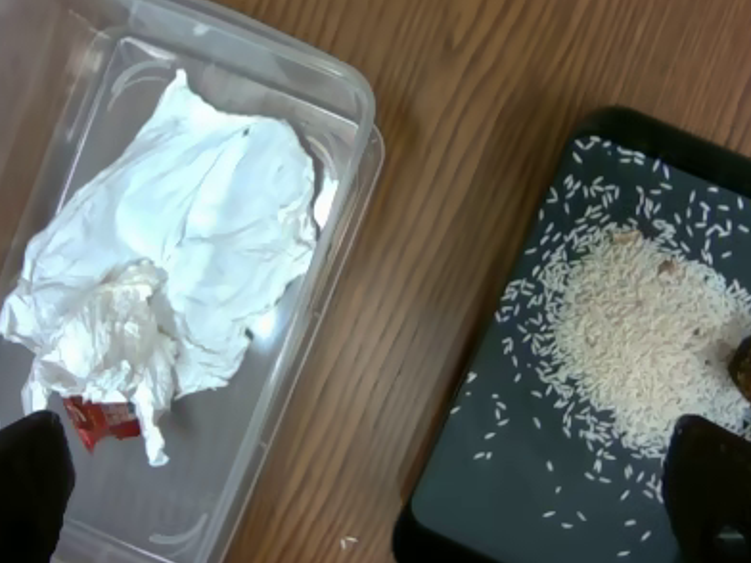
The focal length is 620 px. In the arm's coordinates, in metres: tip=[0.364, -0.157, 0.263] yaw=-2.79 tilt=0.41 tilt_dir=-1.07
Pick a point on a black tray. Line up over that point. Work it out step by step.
Black tray: pixel (474, 521)
Going straight down, the gripper lands at: (397, 268)
Error right in the image ≈ 0.046 m
Error up in the image ≈ -0.148 m
Image right, in the arm's axes = (cos(yaw), sin(yaw)) = (cos(-2.79), sin(-2.79)) = (-0.939, -0.344)
Image up, in the arm's axes = (-sin(yaw), cos(yaw)) = (0.344, -0.939)
Move = error right · image right + error up · image up = 0.046 · (-0.939, -0.344) + (-0.148) · (0.344, -0.939) = (-0.094, 0.123) m
Goal = tip + move = (0.364, -0.157) + (-0.094, 0.123) = (0.270, -0.034) m
Length of the move = √((-0.094)² + 0.123²) = 0.155 m
Lined up to begin with (within 0.02 m)? 0.155 ≥ 0.02, so no
